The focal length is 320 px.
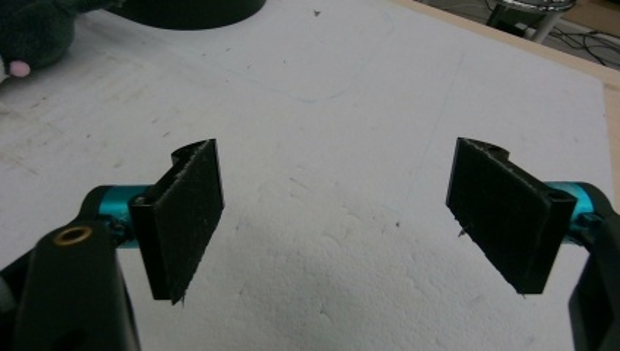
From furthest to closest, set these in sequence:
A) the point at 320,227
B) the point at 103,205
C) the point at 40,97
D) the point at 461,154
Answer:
the point at 40,97 > the point at 320,227 > the point at 461,154 > the point at 103,205

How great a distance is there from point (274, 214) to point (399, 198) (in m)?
0.072

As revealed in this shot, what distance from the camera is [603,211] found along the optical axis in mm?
77

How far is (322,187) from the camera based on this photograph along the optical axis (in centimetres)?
18.0

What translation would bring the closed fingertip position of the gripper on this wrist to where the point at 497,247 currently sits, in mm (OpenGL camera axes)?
(45, -14, 22)

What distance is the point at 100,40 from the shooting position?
0.806ft

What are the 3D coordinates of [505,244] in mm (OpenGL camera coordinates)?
(54, -19, -87)

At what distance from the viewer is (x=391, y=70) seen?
0.848ft

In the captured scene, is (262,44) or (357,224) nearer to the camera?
(357,224)

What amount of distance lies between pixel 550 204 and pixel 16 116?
263 millimetres

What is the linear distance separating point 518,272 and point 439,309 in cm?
7.2

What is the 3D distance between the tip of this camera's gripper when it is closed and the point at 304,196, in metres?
0.064

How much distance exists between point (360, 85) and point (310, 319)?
172 millimetres

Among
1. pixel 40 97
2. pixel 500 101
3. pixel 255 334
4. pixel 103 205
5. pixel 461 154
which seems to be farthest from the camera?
pixel 500 101

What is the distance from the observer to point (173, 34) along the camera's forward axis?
0.261 m

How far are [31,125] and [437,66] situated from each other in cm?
29.4

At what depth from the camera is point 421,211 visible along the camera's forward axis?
177 millimetres

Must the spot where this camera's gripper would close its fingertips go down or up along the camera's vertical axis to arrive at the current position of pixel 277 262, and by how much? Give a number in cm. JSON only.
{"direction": "down", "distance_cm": 3.5}

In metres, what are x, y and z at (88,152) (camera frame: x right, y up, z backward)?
(-0.125, 0.013, -0.179)

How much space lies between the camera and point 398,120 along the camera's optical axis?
0.222 meters

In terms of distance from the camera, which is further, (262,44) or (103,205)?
(262,44)

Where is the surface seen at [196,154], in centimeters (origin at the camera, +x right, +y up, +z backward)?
(-3.4, 0.6, -9.5)

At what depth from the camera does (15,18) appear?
189 millimetres

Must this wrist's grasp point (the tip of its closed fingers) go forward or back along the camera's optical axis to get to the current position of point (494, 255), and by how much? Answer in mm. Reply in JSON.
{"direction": "back", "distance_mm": 21}

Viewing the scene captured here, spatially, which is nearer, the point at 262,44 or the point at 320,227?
the point at 320,227

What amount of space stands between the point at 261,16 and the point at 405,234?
23.6 cm

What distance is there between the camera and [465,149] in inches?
4.05
